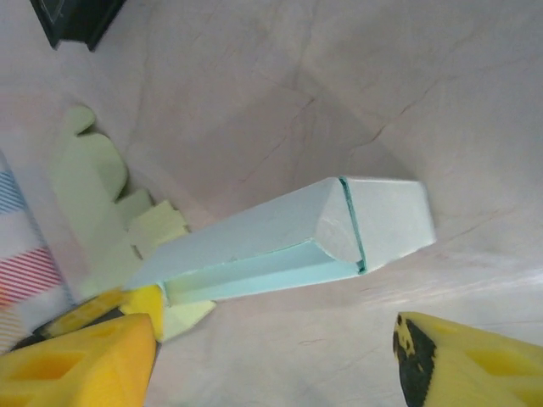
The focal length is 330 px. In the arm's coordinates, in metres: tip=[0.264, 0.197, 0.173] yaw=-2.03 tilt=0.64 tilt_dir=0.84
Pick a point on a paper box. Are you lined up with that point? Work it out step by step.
Paper box: at (281, 236)
Going straight down, the gripper lands at: (346, 261)
Gap right in the image: about -0.022 m
Gap up in the image: about 0.010 m
Image right, in the arm's axes = (cos(yaw), sin(yaw)) = (cos(-2.03), sin(-2.03)) = (-0.443, -0.896)
Image up, in the arm's axes = (-sin(yaw), cos(yaw)) = (0.896, -0.443)
Move = gap right * image right + gap up * image up = -0.022 * (-0.443, -0.896) + 0.010 * (0.896, -0.443) = (0.019, 0.015) m
Goal = tip + move = (0.264, 0.197) + (0.019, 0.015) = (0.283, 0.212) m
Distance to move = sqrt(0.019^2 + 0.015^2) = 0.024 m
Lined up (within 0.02 m)? 0.024 >= 0.02, so no
